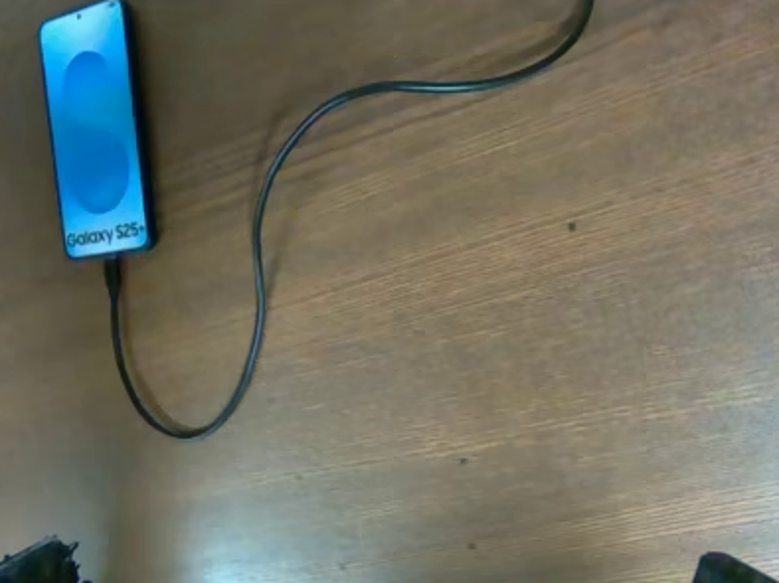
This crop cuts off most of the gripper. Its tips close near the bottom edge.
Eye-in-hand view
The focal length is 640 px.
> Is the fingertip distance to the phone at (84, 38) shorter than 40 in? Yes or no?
Yes
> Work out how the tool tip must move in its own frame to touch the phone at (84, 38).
7.8 in left, then 3.1 in up, then 15.1 in forward
